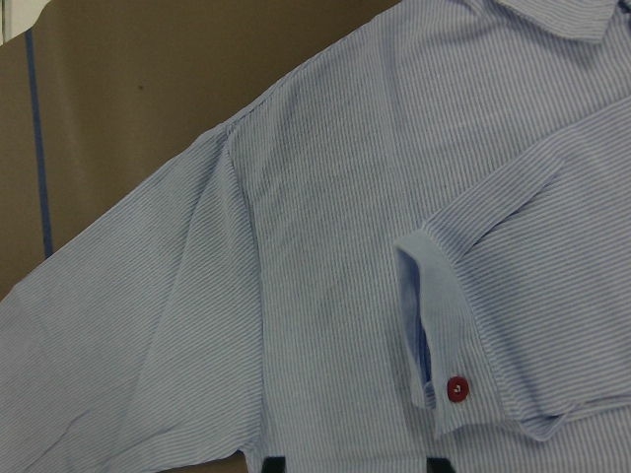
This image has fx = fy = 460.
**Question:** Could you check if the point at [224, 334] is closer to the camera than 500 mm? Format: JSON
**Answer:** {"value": true}

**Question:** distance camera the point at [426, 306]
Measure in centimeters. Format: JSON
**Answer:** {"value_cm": 25.5}

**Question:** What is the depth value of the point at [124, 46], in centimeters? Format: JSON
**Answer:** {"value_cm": 38.8}

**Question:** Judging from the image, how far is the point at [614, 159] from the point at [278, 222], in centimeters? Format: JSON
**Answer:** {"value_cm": 20.1}

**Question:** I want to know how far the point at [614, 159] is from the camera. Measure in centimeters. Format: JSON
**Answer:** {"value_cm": 24.2}

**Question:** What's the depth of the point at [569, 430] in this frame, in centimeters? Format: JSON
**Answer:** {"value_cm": 23.3}

